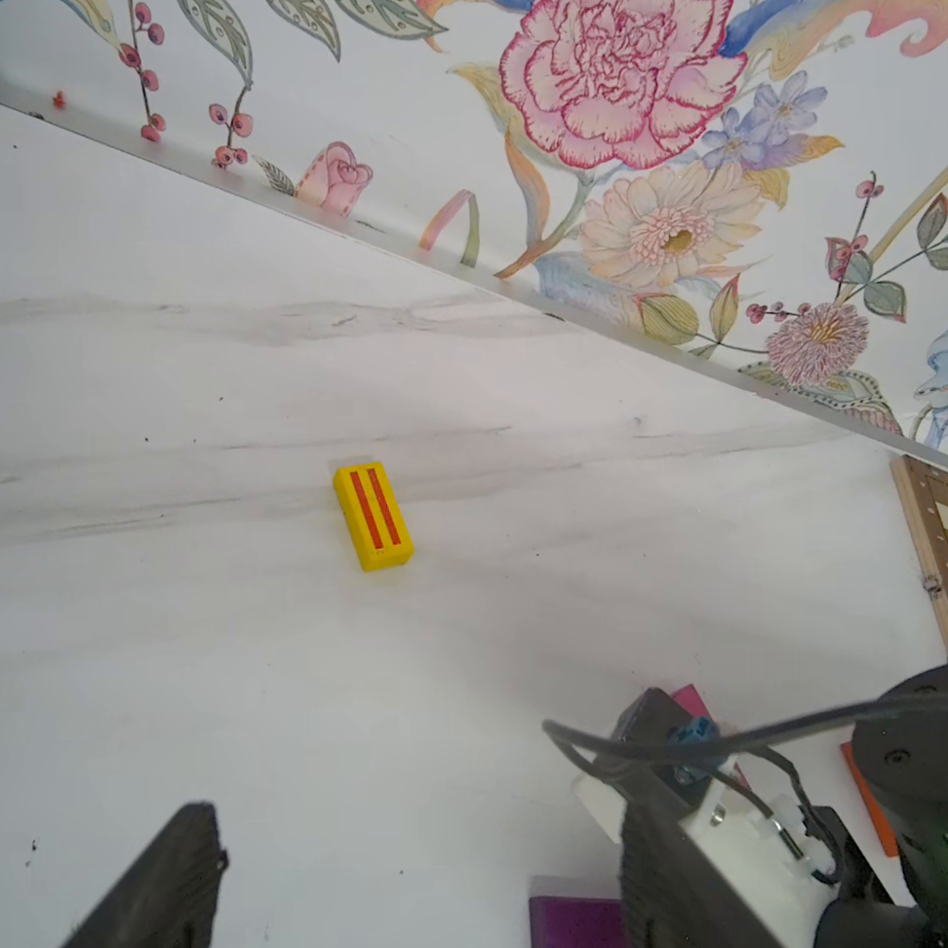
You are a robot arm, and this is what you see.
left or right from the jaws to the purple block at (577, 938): right
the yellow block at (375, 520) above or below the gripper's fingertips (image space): above
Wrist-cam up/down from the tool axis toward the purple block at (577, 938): down
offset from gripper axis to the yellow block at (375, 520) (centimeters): left 2.6, down 10.1
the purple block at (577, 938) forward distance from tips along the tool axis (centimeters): 10.9
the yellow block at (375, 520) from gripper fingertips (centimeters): 27.6
